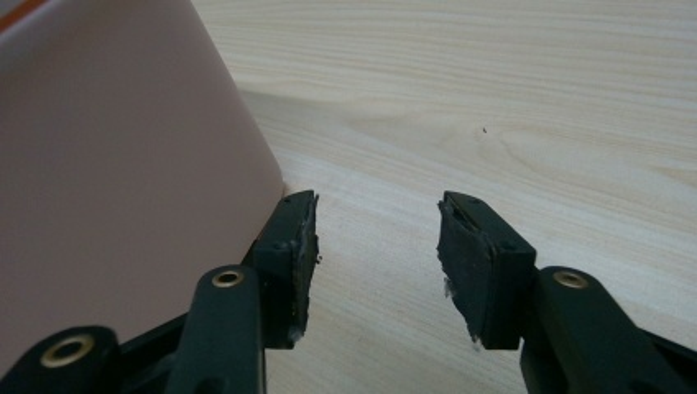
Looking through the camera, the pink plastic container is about 0.110 meters away.
